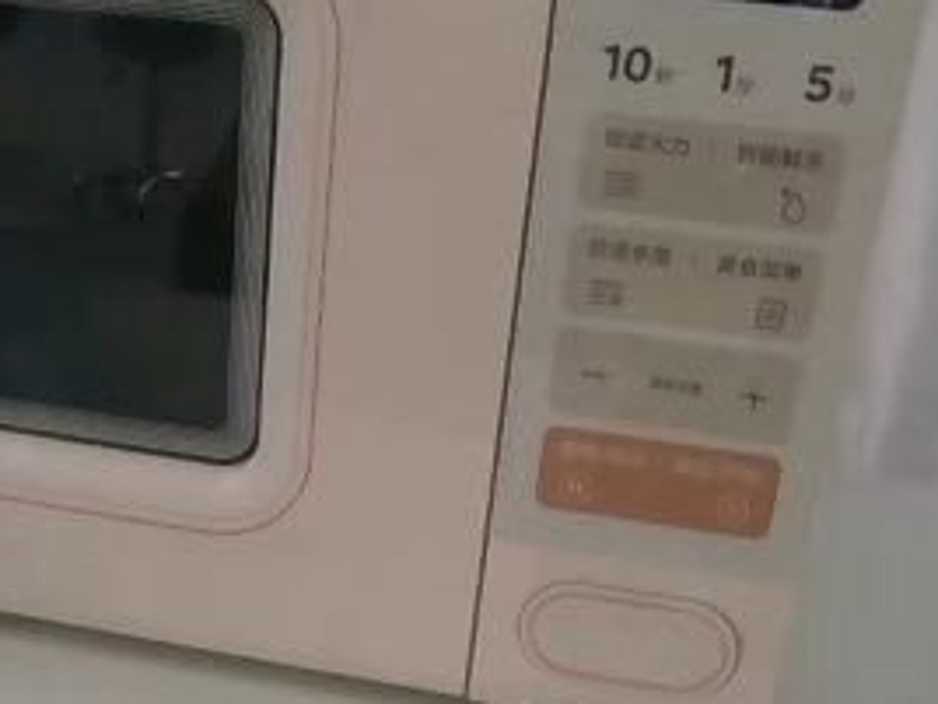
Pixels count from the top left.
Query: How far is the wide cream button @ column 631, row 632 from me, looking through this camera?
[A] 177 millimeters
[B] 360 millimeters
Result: B
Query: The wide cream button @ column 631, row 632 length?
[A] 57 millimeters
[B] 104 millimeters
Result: A
